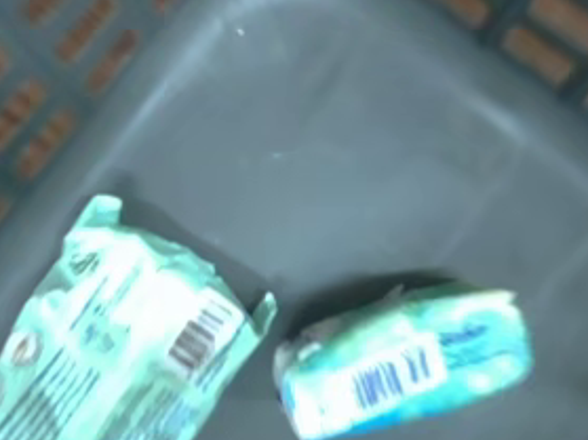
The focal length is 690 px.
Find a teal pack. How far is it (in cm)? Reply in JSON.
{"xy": [399, 361], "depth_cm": 20.2}
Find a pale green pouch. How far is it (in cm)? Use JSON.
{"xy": [133, 337], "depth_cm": 22.5}
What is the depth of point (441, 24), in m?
0.252
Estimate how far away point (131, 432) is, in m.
0.218
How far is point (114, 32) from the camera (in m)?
0.223
